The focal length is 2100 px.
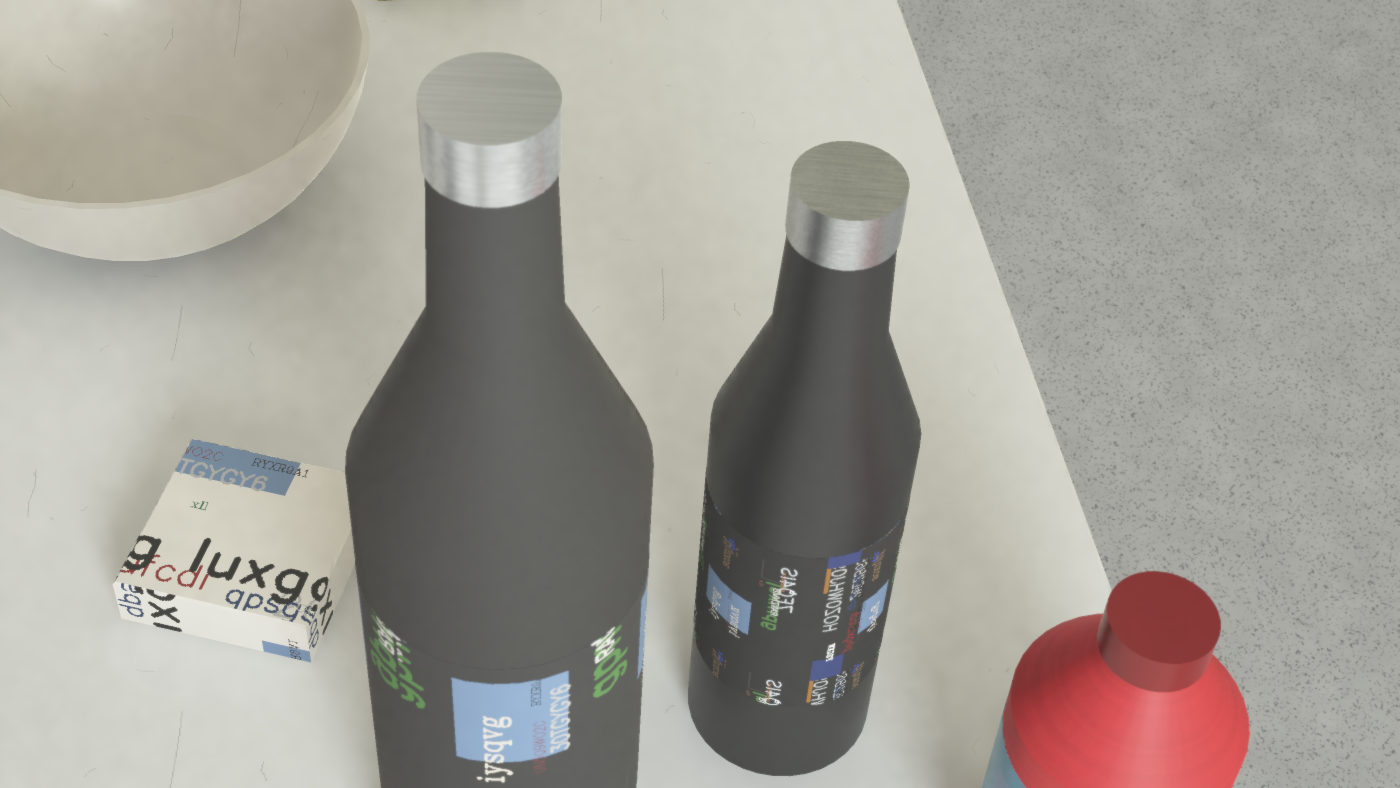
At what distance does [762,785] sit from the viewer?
675mm

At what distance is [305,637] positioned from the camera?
687 millimetres

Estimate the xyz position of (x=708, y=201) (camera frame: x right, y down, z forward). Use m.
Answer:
(0.003, -0.079, 0.859)

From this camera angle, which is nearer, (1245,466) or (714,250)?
(714,250)

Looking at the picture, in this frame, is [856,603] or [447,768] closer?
[447,768]

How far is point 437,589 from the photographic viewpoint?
499mm

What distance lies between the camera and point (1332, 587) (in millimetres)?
1931

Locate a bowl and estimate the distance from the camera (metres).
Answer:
(168,117), 0.871 metres

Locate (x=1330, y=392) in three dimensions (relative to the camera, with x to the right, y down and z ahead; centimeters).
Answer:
(63.0, -0.2, 209.7)

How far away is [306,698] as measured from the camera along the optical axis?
27.10 inches

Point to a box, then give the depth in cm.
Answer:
(242, 552), 70.1 cm

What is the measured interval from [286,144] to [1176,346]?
1433 mm

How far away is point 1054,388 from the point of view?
2081 mm

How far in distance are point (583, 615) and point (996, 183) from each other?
1.824m

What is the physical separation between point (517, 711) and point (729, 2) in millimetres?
492

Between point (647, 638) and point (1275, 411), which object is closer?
point (647, 638)

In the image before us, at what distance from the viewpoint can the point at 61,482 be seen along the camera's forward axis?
0.744m

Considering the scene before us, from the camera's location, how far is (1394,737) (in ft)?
5.982

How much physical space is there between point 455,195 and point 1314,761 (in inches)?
60.11
